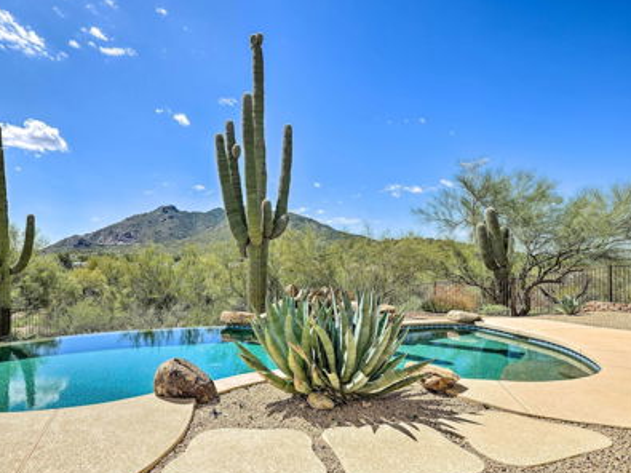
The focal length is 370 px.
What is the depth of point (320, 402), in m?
2.977
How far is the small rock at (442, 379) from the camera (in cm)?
343.4
